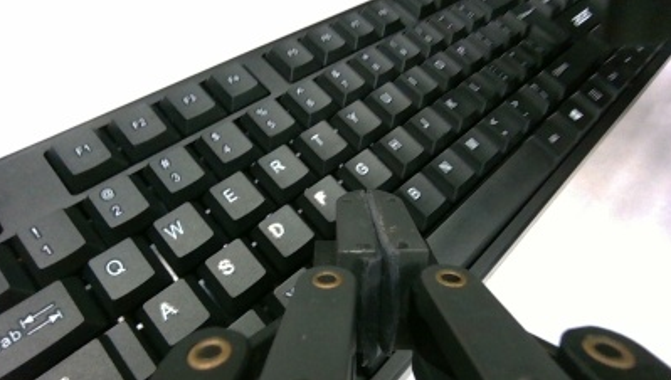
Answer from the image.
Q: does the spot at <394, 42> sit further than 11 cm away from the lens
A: yes
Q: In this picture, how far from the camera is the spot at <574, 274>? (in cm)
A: 15.0 cm
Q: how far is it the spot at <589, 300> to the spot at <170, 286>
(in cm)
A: 15.6 cm
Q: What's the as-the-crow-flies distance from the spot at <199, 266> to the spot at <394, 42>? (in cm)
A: 12.9 cm
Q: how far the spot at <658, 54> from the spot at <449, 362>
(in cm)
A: 26.6 cm
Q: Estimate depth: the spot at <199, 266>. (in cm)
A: 10.6 cm
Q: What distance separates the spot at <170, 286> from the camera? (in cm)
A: 9.9 cm
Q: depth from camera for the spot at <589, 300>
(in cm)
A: 14.5 cm
